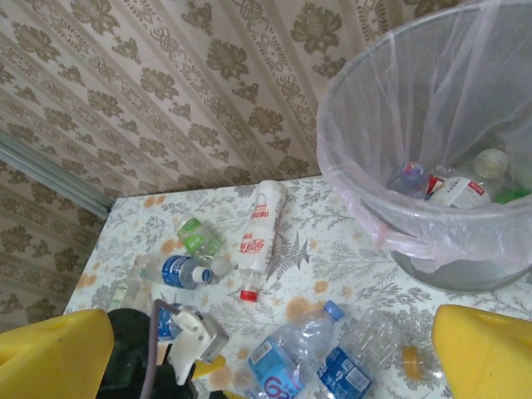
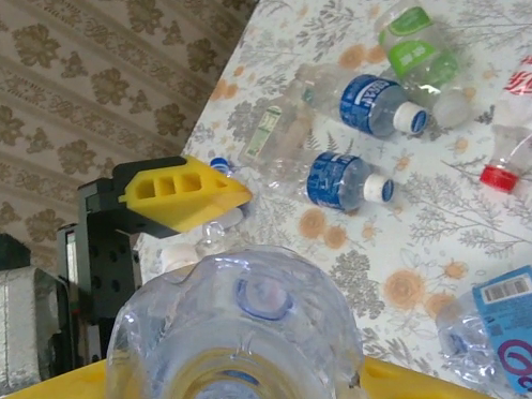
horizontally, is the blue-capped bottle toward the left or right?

right

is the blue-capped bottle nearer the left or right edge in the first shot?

left

